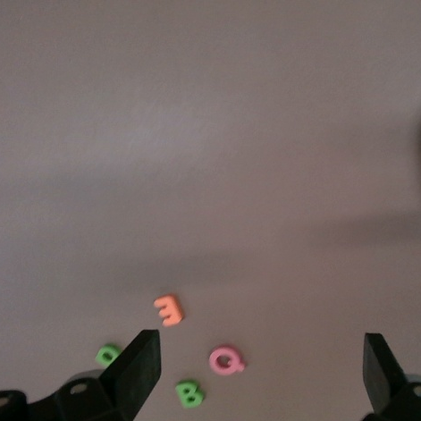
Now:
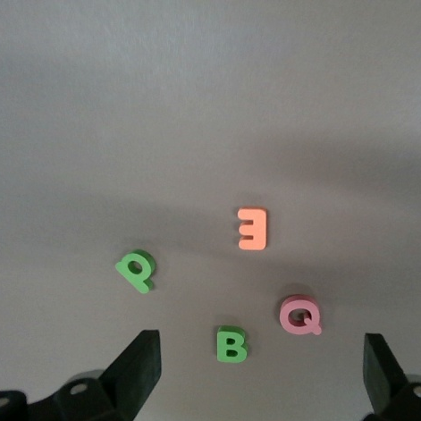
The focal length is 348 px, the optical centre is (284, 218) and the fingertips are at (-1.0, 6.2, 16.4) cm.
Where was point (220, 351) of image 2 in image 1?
[182, 400]
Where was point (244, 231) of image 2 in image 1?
[163, 313]
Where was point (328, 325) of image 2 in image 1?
[249, 362]
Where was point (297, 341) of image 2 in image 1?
[229, 380]
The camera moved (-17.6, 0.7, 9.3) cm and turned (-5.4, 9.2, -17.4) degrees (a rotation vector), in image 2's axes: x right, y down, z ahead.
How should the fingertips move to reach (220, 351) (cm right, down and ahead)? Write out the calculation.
In image 1: (182, 400)
Lens distortion: small
With the camera's turn undone = (182, 400) rotated by (5.4, -9.2, 17.4) degrees = (76, 324)
Disparity in x = 76 - 220 = -144 px
Pixels from centre = 76 - 284 = -208 px
Depth = (focal length * move right - pixels from centre * move ahead) / disparity = (348 * (-17.6) - (-208) * 9.3) / (-144) = (-6124.8 - (-1934.4)) / (-144) = -4190.4 / (-144) = 29.1 cm
Right of the camera = (x - centre x) * depth / focal length = (220 - 284) * 29.1 / 348 = -5.4 cm
Down from the camera = (y - centre y) * depth / focal length = (351 - 218) * 29.1 / 348 = 11.1 cm
Offset = (right, down, depth) - fingertips = (-5.4, 11.1, 29.1) - (-1.0, 6.2, 16.4) = (-4.4, 4.9, 12.7) cm
Would closing now pinch that exact spot? no
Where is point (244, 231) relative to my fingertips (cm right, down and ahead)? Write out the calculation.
In image 1: (163, 313)
Lens distortion: small
With the camera's turn undone = (163, 313) rotated by (5.4, -9.2, 17.4) degrees = (79, 234)
Disparity in x = 79 - 244 = -165 px
Pixels from centre = 79 - 284 = -205 px
Depth = (focal length * move right - pixels from centre * move ahead) / disparity = (348 * (-17.6) - (-205) * 9.3) / (-165) = (-6124.8 - (-1906.5)) / (-165) = -4218.3 / (-165) = 25.6 cm
Right of the camera = (x - centre x) * depth / focal length = (244 - 284) * 25.6 / 348 = -2.9 cm
Down from the camera = (y - centre y) * depth / focal length = (231 - 218) * 25.6 / 348 = 1.0 cm
Offset = (right, down, depth) - fingertips = (-2.9, 1.0, 25.6) - (-1.0, 6.2, 16.4) = (-1.9, -5.2, 9.2) cm
Would closing now pinch that exact spot? no
